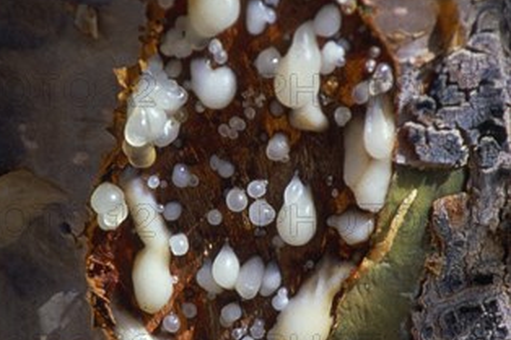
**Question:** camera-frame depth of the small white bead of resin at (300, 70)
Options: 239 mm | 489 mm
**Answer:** 239 mm

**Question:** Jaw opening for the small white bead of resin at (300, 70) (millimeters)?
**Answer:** 6 mm

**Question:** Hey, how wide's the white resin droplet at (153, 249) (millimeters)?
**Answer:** 5 mm

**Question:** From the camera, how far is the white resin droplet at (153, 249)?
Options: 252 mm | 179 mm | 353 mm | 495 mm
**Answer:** 252 mm

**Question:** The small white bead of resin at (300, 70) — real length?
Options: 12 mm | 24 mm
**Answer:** 12 mm

